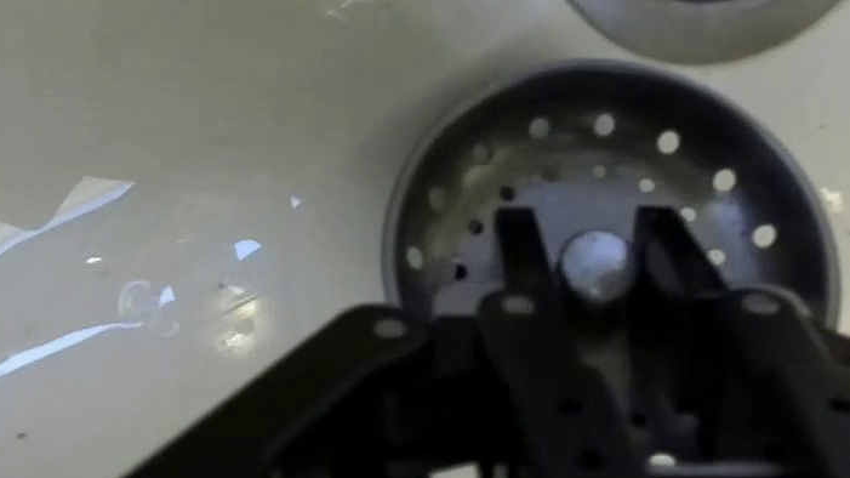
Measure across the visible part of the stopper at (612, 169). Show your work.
Physical size: about 4.7 cm
Edge pixels: (610, 298), (614, 63)
Size in the image = sqrt((614 - 610)^2 + (298 - 63)^2) = 235 px
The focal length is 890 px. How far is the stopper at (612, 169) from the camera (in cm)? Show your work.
Depth = focal length * physical size / size in the image = 890 * 4.7 / 235 = 17.8 cm
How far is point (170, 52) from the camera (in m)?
0.154
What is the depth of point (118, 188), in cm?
15.9
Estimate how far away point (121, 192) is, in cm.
16.0
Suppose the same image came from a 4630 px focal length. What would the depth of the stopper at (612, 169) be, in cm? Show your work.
Depth = focal length * physical size / size in the image = 4630 * 4.7 / 235 = 92.6 cm
